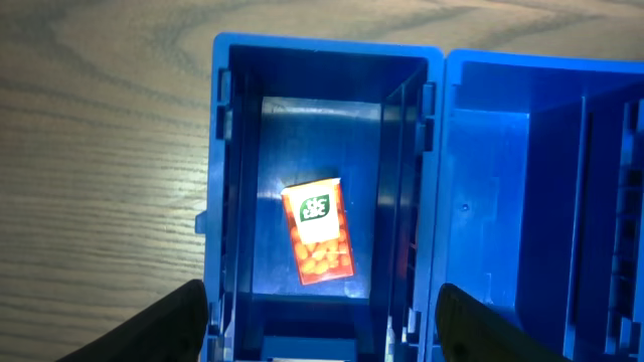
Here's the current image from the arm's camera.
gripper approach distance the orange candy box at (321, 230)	9.0 centimeters
